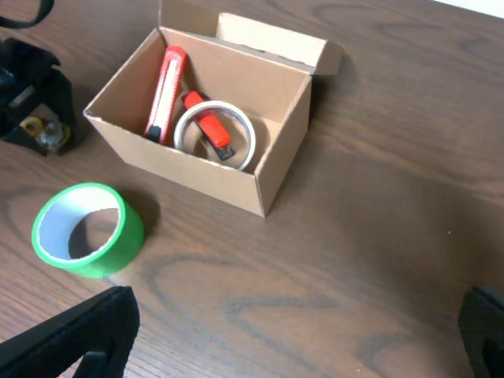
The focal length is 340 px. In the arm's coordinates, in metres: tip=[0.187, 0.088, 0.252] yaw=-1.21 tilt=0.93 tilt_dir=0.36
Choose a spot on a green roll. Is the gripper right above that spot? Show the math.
Green roll: pixel (80, 228)
Where the gripper would land: (296, 356)
Error right in the image ≈ -0.246 m
Error up in the image ≈ 0.128 m
Image right, in the arm's axes = (cos(yaw), sin(yaw)) = (cos(-1.21), sin(-1.21)) = (0.353, -0.936)
Image up, in the arm's axes = (-sin(yaw), cos(yaw)) = (0.936, 0.353)
Move = error right × image right + error up × image up = -0.246 × (0.353, -0.936) + 0.128 × (0.936, 0.353) = (0.033, 0.275) m
Goal = tip + move = (0.187, 0.088) + (0.033, 0.275) = (0.220, 0.363) m
Length of the move = √(0.033² + 0.275²) = 0.277 m
Lined up (within 0.02 m)? 0.277 ≥ 0.02, so no
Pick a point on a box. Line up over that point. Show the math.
Box: pixel (190, 167)
Where the gripper would land: (296, 356)
Error right in the image ≈ -0.107 m
Error up in the image ≈ 0.165 m
Image right, in the arm's axes = (cos(yaw), sin(yaw)) = (cos(-1.21), sin(-1.21)) = (0.353, -0.936)
Image up, in the arm's axes = (-sin(yaw), cos(yaw)) = (0.936, 0.353)
Move = error right × image right + error up × image up = -0.107 × (0.353, -0.936) + 0.165 × (0.936, 0.353) = (0.117, 0.158) m
Goal = tip + move = (0.187, 0.088) + (0.117, 0.158) = (0.304, 0.246) m
Length of the move = √(0.117² + 0.158²) = 0.197 m
Lined up before moving (within 0.02 m)? 0.197 ≥ 0.02, so no
